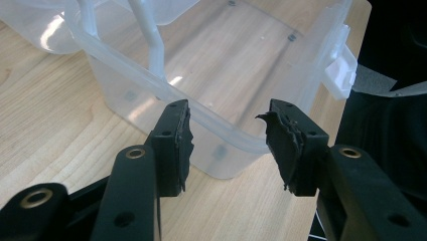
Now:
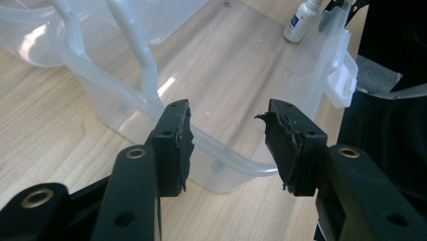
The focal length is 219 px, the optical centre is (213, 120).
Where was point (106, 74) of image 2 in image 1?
[116, 54]
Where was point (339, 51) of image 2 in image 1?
[338, 44]
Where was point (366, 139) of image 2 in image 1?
[365, 135]
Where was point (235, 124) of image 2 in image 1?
[237, 115]
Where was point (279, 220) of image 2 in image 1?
[278, 207]
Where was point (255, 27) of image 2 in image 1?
[258, 25]
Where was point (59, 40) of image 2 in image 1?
[74, 22]
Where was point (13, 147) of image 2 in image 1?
[25, 127]
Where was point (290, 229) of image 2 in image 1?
[288, 216]
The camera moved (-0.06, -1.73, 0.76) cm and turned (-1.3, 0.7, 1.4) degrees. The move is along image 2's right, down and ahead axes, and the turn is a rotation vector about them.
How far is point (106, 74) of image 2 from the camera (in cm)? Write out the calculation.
In image 1: (116, 54)
Lens distortion: small
With the camera's turn undone = (116, 54) rotated by (1.3, -0.7, -1.4) degrees = (110, 51)
Parallax in y = 51 − 74 = -23 px
Pixels from centre = 51 − 120 = -69 px
Depth = (focal length × move down − pixels from centre × move ahead) ÷ parallax = (219 × (-1.73) − (-69) × 0.76) ÷ (-23) = (-378.87 − (-52.44)) ÷ (-23) = -326.43 ÷ (-23) = 14.2 cm
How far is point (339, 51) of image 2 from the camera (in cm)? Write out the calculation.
In image 1: (338, 44)
Lens distortion: small
With the camera's turn undone = (338, 44) rotated by (1.3, -0.7, -1.4) degrees = (334, 36)
Parallax in y = 36 − 51 = -15 px
Pixels from centre = 36 − 120 = -84 px
Depth = (focal length × move down − pixels from centre × move ahead) ÷ parallax = (219 × (-1.73) − (-84) × 0.76) ÷ (-15) = (-378.87 − (-63.84)) ÷ (-15) = -315.03 ÷ (-15) = 21.0 cm
